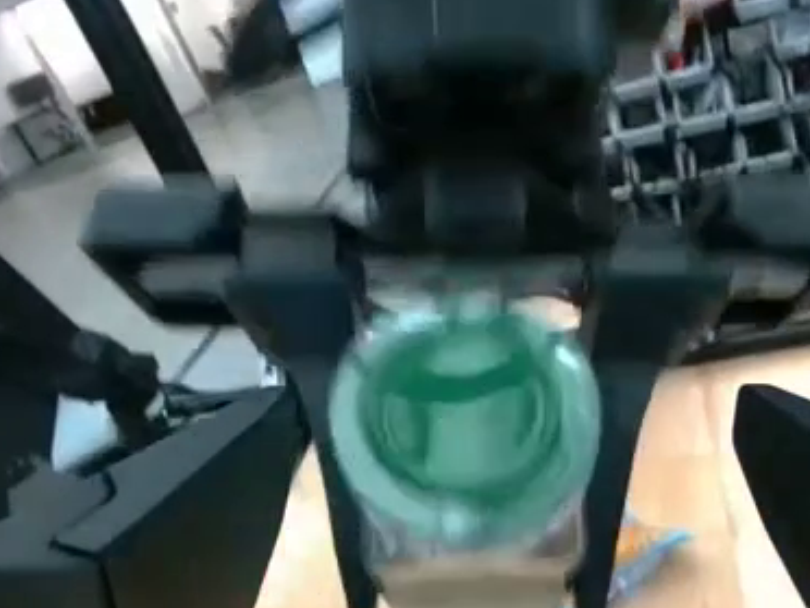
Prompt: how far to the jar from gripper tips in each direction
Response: 0.8 cm to the left; 0.8 cm down; 0.6 cm forward

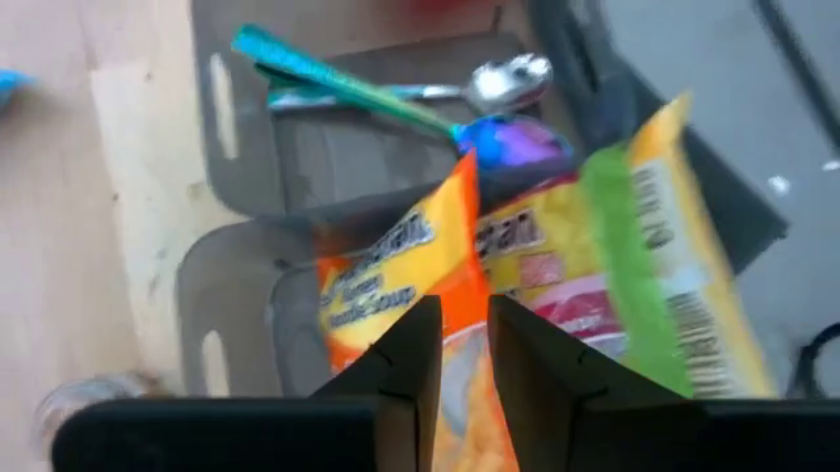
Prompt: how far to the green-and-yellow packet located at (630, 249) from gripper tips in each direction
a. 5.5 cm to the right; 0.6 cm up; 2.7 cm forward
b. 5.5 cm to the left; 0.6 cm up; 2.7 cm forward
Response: a

